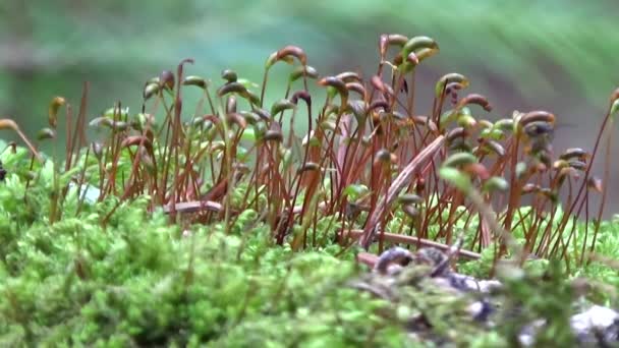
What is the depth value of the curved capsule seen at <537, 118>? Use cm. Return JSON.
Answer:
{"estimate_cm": 9.8}
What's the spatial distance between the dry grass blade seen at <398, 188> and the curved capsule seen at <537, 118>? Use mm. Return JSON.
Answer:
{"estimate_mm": 12}
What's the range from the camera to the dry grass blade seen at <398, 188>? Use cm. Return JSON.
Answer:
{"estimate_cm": 10.3}
